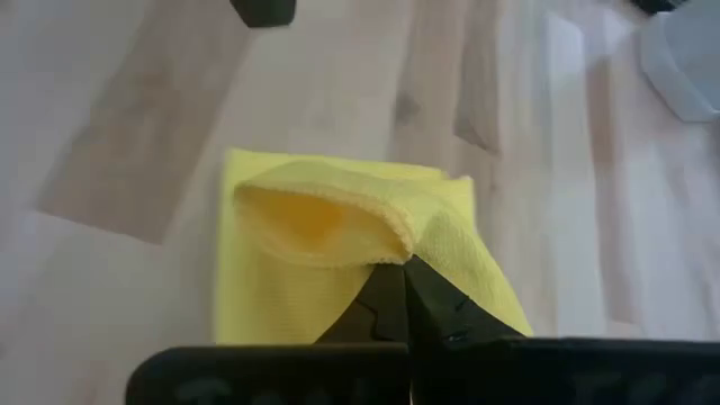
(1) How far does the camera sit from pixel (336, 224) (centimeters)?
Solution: 11.5
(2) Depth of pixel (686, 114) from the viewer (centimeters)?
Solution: 36.6
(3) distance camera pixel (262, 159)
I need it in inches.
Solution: 6.8
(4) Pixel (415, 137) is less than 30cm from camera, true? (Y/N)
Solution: Y
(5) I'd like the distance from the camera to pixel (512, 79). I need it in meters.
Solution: 0.280
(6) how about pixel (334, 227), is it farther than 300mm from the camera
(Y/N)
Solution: N
